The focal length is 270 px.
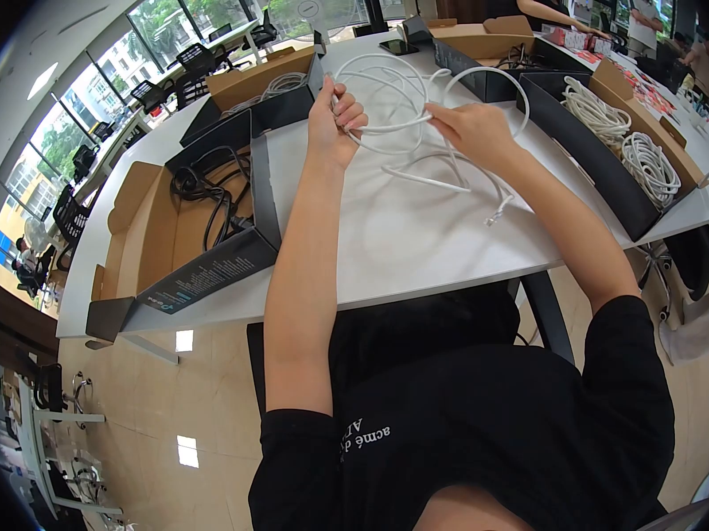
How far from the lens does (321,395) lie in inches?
9.94

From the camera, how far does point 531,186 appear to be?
0.254m

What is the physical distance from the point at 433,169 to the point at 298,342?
0.292 m

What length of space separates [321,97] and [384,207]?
0.163 meters

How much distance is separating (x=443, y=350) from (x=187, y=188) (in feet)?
1.887

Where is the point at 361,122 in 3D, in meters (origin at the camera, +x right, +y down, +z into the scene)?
(0.007, -0.169, 0.289)

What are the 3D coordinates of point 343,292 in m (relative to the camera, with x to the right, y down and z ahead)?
(-0.012, 0.032, 0.314)

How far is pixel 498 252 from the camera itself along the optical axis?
28.6 centimetres

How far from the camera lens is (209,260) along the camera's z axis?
296mm

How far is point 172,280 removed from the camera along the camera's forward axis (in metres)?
0.300

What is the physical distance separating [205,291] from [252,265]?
0.090 metres

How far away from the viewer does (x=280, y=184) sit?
0.431 metres

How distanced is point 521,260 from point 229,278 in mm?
372

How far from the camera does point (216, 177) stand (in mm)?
474

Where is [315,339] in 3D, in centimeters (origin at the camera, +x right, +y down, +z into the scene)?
(-3.9, 7.4, 26.4)

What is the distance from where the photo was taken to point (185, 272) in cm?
29.9

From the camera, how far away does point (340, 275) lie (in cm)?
32.5
